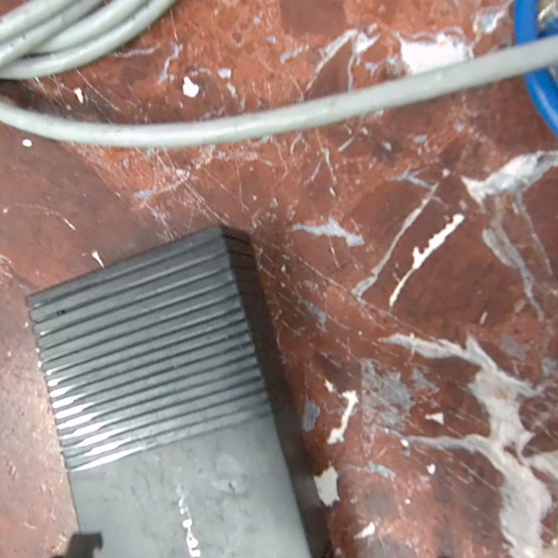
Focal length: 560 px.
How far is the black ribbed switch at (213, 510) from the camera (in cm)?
16.1
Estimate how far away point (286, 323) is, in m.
0.177
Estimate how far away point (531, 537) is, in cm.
15.4
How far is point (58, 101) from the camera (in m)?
0.204
